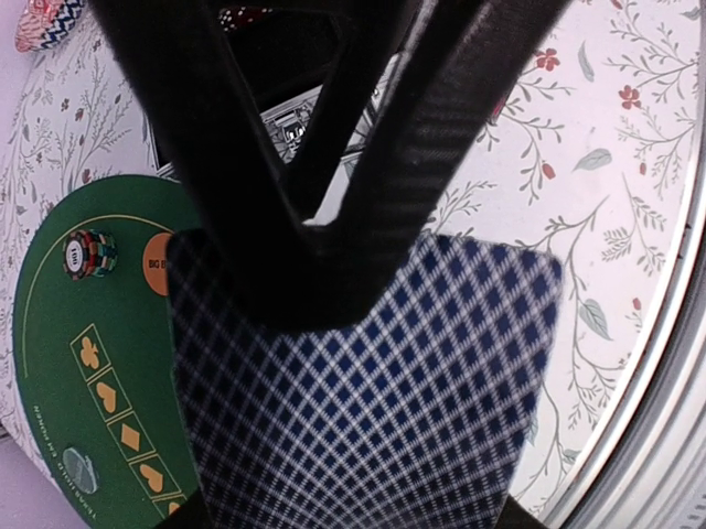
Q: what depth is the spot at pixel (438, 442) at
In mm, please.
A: 55 mm
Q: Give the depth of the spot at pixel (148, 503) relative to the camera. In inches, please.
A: 11.6 in
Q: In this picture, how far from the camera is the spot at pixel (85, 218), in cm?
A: 29.4 cm
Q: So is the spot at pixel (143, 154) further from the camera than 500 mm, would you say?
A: no
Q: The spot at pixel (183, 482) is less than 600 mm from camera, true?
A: yes
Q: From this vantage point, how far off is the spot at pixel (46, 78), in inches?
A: 12.6 in
